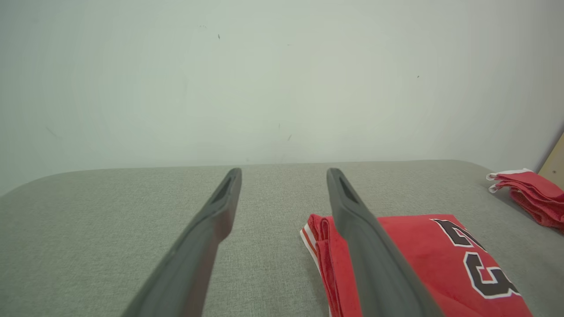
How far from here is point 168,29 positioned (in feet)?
1.49

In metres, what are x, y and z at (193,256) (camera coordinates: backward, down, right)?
(-0.064, 0.031, -0.026)

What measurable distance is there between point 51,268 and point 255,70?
48.3 cm

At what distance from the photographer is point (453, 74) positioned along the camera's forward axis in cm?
63.9

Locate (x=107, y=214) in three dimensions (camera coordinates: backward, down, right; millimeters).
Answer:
(-280, 83, -229)

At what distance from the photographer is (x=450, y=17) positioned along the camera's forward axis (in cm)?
56.8

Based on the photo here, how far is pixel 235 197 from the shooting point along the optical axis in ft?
0.31

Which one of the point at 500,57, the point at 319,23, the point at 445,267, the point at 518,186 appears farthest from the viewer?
the point at 500,57

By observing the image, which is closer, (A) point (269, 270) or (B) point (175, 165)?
(A) point (269, 270)

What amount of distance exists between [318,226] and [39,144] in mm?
677

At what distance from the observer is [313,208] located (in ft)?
1.02

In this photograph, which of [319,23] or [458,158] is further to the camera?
[458,158]

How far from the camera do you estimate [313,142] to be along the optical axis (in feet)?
2.09

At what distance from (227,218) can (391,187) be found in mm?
373

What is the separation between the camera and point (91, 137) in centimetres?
50.7

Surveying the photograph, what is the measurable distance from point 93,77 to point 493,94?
3.866 feet

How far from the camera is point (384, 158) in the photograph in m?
0.71

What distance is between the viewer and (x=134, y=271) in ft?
0.68

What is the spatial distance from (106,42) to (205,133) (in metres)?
0.28

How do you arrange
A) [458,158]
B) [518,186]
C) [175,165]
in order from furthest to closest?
[458,158] > [175,165] > [518,186]

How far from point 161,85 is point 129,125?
12.8 cm

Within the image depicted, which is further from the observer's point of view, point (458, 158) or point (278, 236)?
point (458, 158)

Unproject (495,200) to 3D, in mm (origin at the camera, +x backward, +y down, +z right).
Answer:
(-375, 89, 396)
